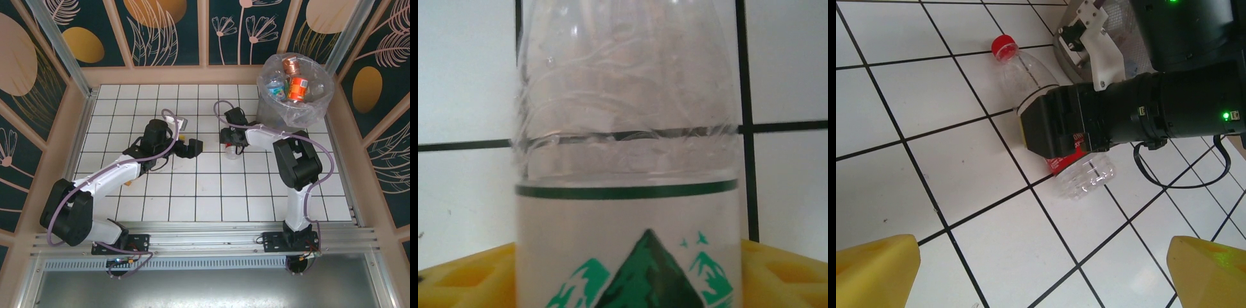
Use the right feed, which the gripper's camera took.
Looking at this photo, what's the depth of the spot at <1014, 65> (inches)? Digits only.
13.4
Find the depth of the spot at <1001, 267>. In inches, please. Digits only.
9.4
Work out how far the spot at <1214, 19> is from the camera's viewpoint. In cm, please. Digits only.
14.2
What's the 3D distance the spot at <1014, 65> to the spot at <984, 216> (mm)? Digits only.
201
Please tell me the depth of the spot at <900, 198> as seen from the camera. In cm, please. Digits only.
22.9
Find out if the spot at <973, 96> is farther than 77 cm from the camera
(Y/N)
N
